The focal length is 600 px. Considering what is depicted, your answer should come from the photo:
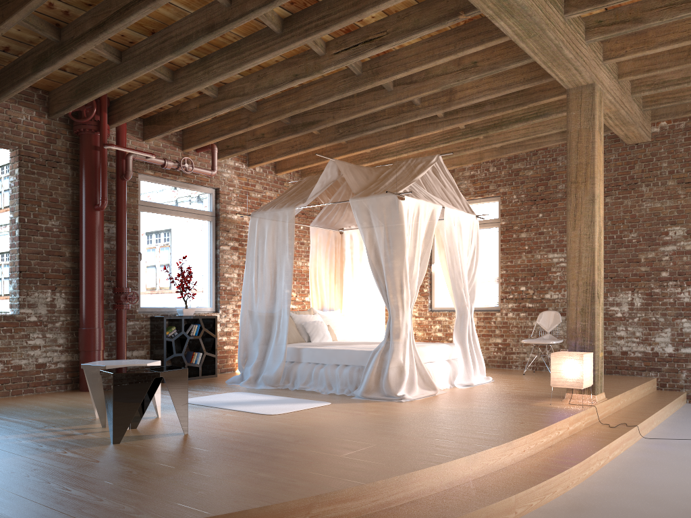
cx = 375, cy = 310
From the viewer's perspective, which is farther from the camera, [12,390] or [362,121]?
[362,121]

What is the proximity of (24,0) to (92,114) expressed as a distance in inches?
87.0

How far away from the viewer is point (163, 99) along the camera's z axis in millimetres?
6389

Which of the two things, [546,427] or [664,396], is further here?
[664,396]

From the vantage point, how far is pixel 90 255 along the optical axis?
676 cm

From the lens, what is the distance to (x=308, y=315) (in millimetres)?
7965

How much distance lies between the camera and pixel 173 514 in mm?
2664

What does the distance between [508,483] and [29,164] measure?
604 cm

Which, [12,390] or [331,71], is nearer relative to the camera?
[331,71]

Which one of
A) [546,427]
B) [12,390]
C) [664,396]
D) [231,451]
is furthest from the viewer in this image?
[664,396]

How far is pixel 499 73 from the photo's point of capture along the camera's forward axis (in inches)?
261

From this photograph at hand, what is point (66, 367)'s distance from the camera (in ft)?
22.4

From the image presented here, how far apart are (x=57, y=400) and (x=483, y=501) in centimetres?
472

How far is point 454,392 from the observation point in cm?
654

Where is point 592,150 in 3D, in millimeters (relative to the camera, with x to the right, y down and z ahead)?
(2113, -1568, 5815)

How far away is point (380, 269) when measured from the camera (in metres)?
6.33

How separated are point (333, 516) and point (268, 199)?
7148 mm

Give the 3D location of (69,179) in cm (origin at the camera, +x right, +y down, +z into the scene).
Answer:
(-353, -151, 685)

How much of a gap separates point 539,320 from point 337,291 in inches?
117

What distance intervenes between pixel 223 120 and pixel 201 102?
2.21ft

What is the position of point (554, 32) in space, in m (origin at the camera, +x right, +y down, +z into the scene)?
(1.44, -2.26, 4.83)

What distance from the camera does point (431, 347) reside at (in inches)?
272

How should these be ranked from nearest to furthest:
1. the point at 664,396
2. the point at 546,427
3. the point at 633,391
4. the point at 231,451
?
the point at 231,451 → the point at 546,427 → the point at 633,391 → the point at 664,396
